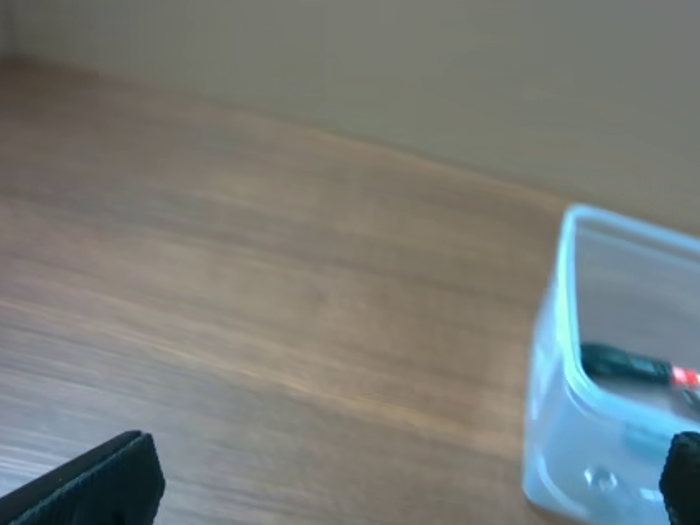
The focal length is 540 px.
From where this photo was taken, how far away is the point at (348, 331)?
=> 368 millimeters
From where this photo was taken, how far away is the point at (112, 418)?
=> 292 millimeters
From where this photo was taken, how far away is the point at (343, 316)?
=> 380 millimeters
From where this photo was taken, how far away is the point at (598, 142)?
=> 563 millimeters
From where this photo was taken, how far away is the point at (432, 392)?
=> 332 millimeters
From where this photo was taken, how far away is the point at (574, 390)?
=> 218 millimeters
